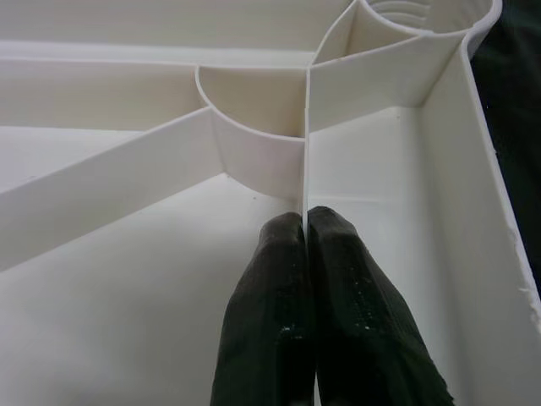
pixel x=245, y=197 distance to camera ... 5.9 inches
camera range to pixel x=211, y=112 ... 4.9 inches
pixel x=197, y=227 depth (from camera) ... 5.9 inches
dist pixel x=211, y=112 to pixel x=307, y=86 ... 1.5 inches
